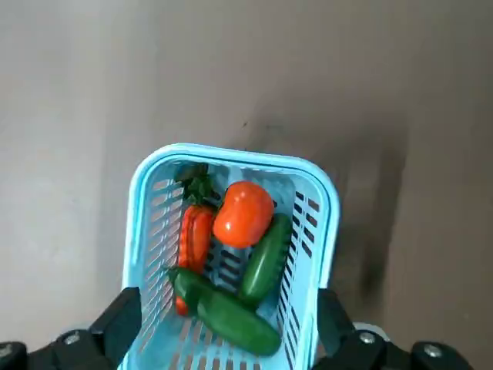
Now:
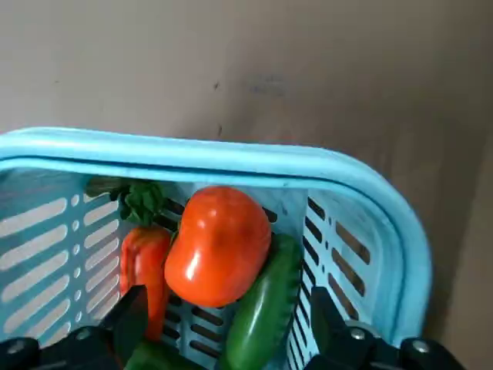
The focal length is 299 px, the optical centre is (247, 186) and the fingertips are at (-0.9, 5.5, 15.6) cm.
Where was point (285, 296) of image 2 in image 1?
[280, 250]
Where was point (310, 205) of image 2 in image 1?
[297, 195]
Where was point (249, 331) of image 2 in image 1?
[257, 269]
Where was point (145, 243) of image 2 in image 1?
[199, 213]
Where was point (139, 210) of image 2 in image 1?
[196, 193]
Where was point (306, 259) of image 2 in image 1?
[293, 227]
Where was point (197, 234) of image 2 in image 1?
[234, 204]
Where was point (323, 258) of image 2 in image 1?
[302, 221]
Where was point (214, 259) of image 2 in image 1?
[242, 218]
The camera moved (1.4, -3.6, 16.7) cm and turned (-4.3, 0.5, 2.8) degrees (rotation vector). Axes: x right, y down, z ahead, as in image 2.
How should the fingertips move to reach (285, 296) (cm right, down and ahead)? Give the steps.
Match in image 1: (280, 250)
Lens distortion: small
Without the rotation = (280, 250) rotated by (4.3, -0.5, -2.8) degrees = (279, 225)
Shift in y = 225 − 296 = -71 px
Pixels from centre = 225 − 186 = 39 px
Depth = (focal length × move down − pixels from centre × move ahead) / shift = (299 × (-3.6) − 39 × 16.7) / (-71) = (-1076.4 − 651.3) / (-71) = -1727.7 / (-71) = 24.3 cm
Right of the camera = (x − centre x) × depth / focal length = (285 − 247) × 24.3 / 299 = 3.1 cm
Down from the camera = (y − centre y) × depth / focal length = (296 − 186) × 24.3 / 299 = 8.9 cm
From the fingertips = (right, down, depth) − fingertips = (3.1, 8.9, 24.3) − (-0.9, 5.5, 15.6) = (4.0, 3.4, 8.7) cm
Between the fingers? no
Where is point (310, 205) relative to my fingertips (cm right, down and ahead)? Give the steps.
Match in image 1: (297, 195)
Lens distortion: small
Without the rotation = (297, 195) rotated by (4.3, -0.5, -2.8) degrees = (294, 170)
Shift in y = 170 − 205 = -35 px
Pixels from centre = 170 − 186 = -16 px
Depth = (focal length × move down − pixels from centre × move ahead) / shift = (299 × (-3.6) − (-16) × 16.7) / (-35) = (-1076.4 − (-267.2)) / (-35) = -809.2 / (-35) = 23.1 cm
Right of the camera = (x − centre x) × depth / focal length = (310 − 247) × 23.1 / 299 = 4.9 cm
Down from the camera = (y − centre y) × depth / focal length = (205 − 186) × 23.1 / 299 = 1.5 cm
From the fingertips = (right, down, depth) − fingertips = (4.9, 1.5, 23.1) − (-0.9, 5.5, 15.6) = (5.8, -4.0, 7.5) cm
Between the fingers? no
